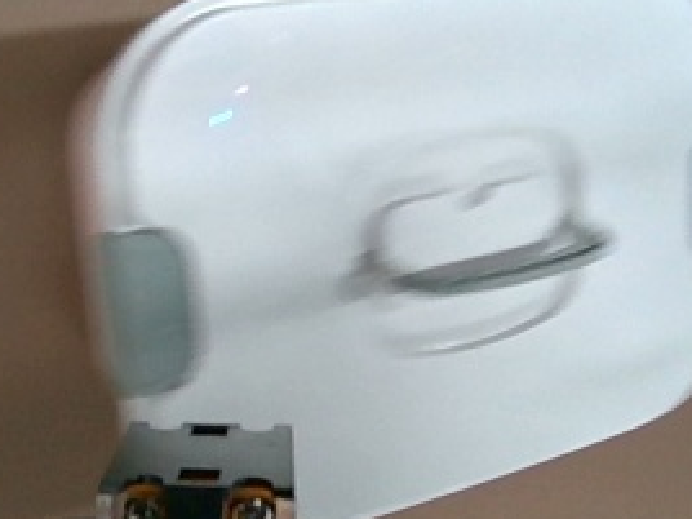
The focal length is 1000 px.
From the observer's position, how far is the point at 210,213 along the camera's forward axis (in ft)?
1.27

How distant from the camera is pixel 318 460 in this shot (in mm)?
435

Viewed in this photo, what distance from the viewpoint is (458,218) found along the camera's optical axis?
44.9cm

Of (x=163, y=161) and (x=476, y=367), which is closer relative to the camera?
(x=163, y=161)

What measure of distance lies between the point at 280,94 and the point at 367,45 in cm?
4.5

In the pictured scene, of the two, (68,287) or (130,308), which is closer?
(130,308)

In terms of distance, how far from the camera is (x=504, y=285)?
0.46 metres

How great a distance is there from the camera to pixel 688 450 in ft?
2.58

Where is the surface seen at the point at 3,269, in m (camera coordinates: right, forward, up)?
(-0.177, 0.503, -0.005)

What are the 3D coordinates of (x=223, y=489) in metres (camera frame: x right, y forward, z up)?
(-0.016, 0.132, -0.030)

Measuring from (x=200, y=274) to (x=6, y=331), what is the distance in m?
0.17

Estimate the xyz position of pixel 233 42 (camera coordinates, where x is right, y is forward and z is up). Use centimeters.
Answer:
(-4.4, 38.2, 8.4)

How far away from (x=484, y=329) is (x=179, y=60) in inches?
7.53

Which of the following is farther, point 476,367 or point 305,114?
point 476,367

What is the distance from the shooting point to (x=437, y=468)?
0.47 metres

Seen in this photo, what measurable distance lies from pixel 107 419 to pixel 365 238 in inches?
8.19

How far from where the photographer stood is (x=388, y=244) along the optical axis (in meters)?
0.43

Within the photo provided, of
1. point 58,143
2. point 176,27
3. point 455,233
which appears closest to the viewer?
point 176,27

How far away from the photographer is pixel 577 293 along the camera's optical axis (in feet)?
1.62

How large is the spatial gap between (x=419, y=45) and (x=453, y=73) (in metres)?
0.02

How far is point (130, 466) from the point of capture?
0.14m

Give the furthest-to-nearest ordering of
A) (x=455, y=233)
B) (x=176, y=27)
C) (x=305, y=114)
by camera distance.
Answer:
(x=455, y=233), (x=305, y=114), (x=176, y=27)

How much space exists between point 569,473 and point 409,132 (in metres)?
0.39
